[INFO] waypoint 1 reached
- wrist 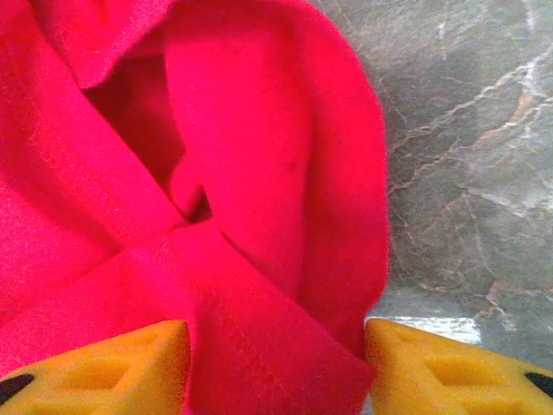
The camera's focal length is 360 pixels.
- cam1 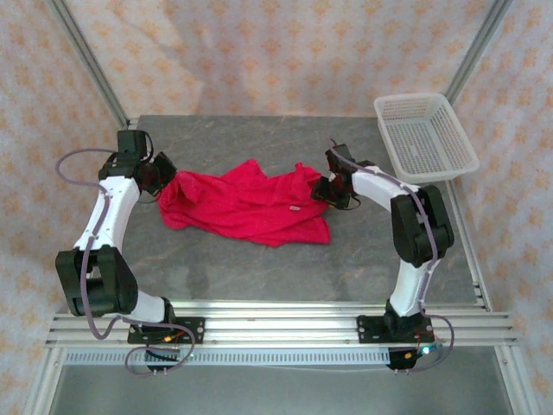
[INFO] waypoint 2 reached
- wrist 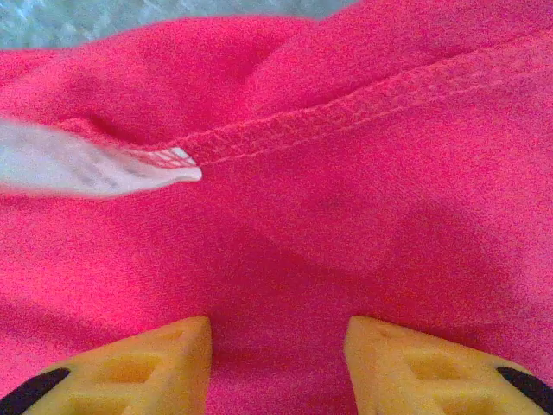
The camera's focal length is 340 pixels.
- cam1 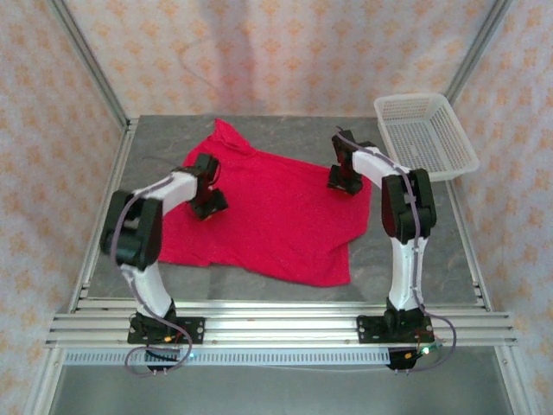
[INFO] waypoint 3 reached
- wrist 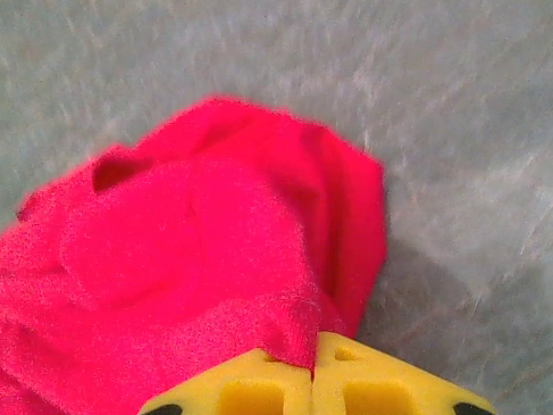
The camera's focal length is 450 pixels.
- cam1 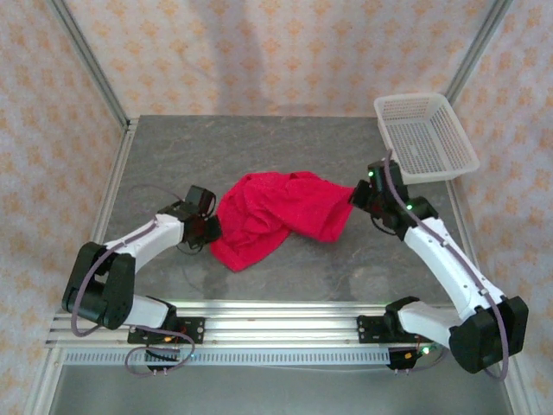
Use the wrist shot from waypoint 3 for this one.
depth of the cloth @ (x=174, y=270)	26.8 cm
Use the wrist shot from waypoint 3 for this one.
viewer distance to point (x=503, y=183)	24.6 cm
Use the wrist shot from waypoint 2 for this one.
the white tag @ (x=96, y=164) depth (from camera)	8.5 cm
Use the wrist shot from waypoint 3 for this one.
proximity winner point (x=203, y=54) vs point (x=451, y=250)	point (x=451, y=250)
